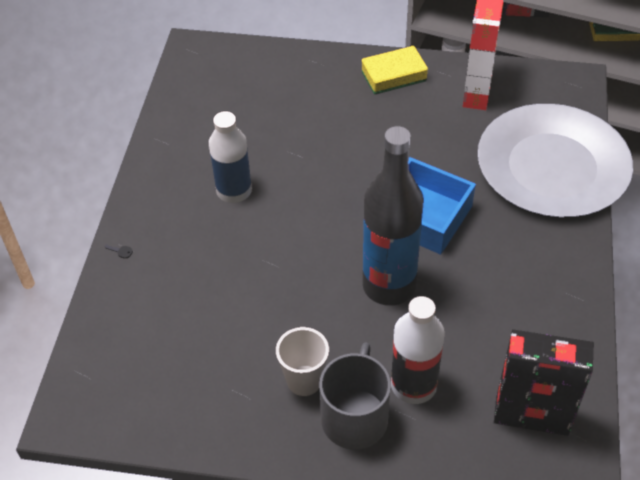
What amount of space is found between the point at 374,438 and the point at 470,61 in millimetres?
630

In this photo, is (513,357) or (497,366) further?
(497,366)

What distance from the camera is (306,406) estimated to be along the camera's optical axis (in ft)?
4.266

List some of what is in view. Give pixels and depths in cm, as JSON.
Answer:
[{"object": "bottle", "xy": [392, 225], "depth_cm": 125.5}]

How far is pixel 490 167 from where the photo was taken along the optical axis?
1.530 meters

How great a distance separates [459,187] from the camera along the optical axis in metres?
1.481

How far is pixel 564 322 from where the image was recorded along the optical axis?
4.502 ft

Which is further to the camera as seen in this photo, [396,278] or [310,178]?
[310,178]

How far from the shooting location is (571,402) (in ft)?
3.942

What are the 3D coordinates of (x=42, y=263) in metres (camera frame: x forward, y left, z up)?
(2.308, 0.642, -0.054)

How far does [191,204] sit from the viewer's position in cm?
151.8

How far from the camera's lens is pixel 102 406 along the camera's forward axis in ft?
4.287

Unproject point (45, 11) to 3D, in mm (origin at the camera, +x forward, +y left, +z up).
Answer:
(2870, 789, 657)

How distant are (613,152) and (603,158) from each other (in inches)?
0.71

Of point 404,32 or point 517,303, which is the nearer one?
point 517,303

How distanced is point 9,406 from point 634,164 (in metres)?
1.556

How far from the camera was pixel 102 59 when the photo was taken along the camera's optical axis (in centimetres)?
273.8

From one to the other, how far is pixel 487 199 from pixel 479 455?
42.4 cm
